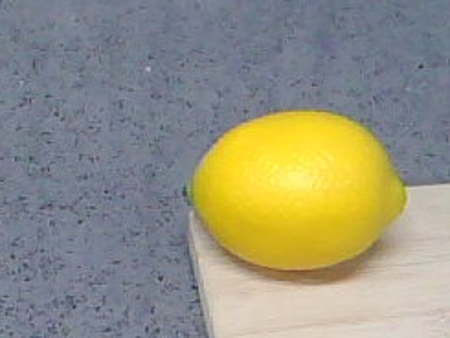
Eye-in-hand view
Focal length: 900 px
Tell me how wide the lemon is. -> about 3.1 inches
